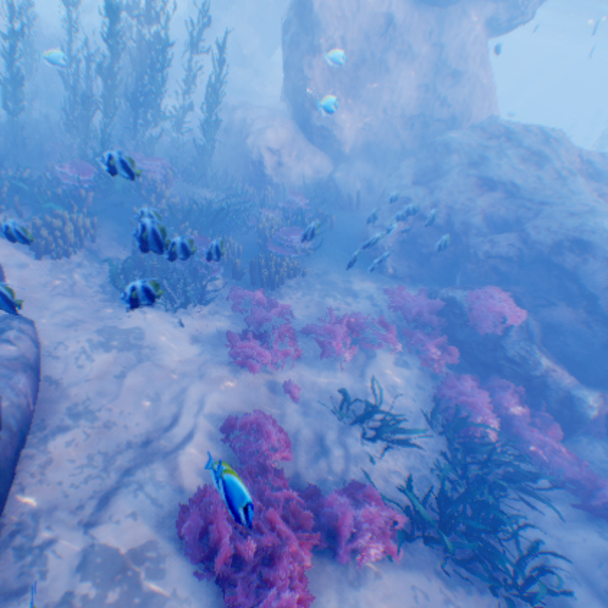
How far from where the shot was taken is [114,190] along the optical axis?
499 inches

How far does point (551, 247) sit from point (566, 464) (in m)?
5.75

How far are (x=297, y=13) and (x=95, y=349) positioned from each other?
14.2 meters

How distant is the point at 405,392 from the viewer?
10.8 meters

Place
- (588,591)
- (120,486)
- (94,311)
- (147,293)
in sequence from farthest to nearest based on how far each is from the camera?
1. (94,311)
2. (588,591)
3. (120,486)
4. (147,293)

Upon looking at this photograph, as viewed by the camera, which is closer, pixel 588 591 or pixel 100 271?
pixel 588 591

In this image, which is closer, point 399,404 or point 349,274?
point 399,404

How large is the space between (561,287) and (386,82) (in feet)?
34.0

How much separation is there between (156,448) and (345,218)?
36.7 ft

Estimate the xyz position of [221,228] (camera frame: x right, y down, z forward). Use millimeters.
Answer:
(-2638, -2343, 14151)

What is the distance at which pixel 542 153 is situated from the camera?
51.9ft

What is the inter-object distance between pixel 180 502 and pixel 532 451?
25.2 ft

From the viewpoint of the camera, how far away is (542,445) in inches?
414

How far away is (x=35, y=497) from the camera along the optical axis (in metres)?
5.84

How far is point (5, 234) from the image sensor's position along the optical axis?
21.7ft

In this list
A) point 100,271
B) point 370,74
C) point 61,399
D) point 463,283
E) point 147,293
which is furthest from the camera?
point 370,74

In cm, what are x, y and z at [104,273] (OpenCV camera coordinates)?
(-516, -79, 1132)

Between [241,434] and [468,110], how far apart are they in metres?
16.3

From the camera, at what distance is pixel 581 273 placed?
496 inches

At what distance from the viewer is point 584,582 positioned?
27.3 feet

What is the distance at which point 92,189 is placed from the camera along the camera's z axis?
12.7m

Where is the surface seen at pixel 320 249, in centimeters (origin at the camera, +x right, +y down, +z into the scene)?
(43, -167, 1454)

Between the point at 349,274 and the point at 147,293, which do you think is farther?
the point at 349,274
